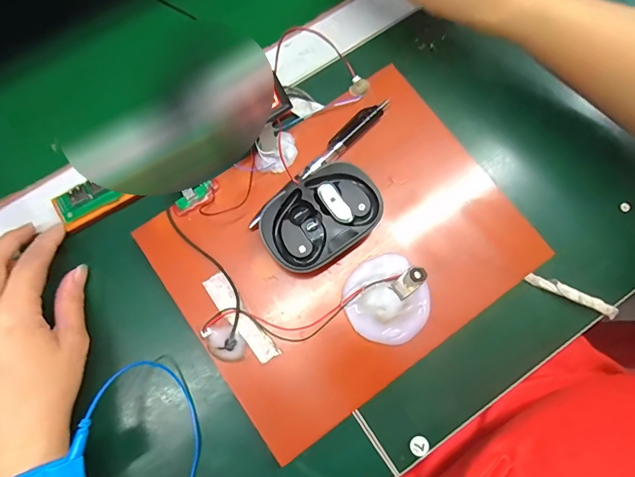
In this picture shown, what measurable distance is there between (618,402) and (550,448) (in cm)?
4.5

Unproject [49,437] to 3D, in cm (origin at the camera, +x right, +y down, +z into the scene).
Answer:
(-16.1, 12.0, 25.2)

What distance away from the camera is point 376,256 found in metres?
0.314

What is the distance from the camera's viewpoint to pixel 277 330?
306 mm

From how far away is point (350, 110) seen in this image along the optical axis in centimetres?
33.7

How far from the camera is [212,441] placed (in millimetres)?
302

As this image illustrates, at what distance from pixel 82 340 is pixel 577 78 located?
1.310 feet

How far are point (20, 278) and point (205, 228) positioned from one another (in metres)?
0.122

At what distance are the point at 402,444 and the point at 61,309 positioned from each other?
261 mm

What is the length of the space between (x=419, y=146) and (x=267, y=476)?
0.887 feet

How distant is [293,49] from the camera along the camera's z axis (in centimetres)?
37.1

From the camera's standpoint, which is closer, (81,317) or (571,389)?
(571,389)

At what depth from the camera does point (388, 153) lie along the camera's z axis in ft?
1.091

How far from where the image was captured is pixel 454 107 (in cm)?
41.7

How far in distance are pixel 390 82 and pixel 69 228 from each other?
0.278 metres

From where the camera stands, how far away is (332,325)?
30.5 cm

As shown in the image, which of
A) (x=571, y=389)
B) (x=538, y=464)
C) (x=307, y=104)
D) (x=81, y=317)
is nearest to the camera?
(x=538, y=464)

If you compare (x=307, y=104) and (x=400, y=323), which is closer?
(x=400, y=323)

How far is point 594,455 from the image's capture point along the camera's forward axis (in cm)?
22.2

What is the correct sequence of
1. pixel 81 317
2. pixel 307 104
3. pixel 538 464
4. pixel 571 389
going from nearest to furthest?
1. pixel 538 464
2. pixel 571 389
3. pixel 81 317
4. pixel 307 104

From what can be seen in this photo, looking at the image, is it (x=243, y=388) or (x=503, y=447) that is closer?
(x=503, y=447)

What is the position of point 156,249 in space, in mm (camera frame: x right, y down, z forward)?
(-121, 8, 314)

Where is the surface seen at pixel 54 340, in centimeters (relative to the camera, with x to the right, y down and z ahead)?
(-17.3, 6.7, 27.6)
